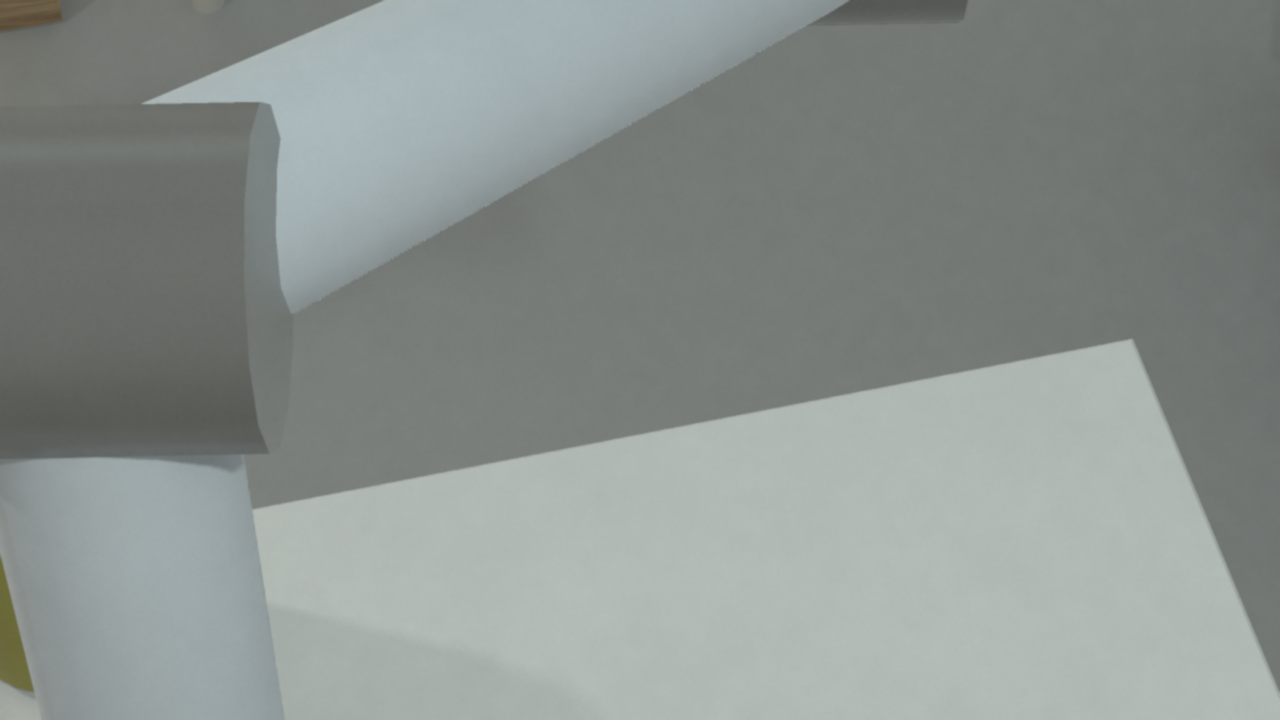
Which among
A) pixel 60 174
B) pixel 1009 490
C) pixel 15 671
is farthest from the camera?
pixel 1009 490

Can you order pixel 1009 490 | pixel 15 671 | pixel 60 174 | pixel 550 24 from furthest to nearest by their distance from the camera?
pixel 1009 490 > pixel 15 671 > pixel 550 24 > pixel 60 174

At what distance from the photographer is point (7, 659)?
1.08 m

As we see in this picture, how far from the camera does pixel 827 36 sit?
2.34 metres

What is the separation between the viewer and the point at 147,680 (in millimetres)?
542

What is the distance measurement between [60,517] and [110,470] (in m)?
0.02

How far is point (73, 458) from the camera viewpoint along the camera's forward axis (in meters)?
0.50

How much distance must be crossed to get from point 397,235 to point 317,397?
5.164 ft

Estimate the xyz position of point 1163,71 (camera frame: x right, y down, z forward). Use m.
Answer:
(0.455, -0.251, 2.308)

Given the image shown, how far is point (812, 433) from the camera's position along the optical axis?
118.1cm

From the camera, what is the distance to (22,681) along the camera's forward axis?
3.602 feet

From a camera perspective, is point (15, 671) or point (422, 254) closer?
point (15, 671)

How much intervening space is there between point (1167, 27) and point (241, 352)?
196.0cm

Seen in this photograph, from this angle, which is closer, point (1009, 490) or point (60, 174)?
point (60, 174)

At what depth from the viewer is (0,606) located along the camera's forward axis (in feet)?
3.43

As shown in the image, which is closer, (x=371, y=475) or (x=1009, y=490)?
(x=1009, y=490)

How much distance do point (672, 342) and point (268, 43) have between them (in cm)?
48.2

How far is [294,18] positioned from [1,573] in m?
1.39

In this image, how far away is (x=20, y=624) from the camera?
55.2cm

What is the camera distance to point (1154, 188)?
2.23 m

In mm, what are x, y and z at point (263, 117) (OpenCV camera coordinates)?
(-71, -46, 500)

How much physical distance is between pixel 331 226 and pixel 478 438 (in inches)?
61.62

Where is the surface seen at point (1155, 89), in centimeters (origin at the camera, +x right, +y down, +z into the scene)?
(44.6, -23.4, 229.6)
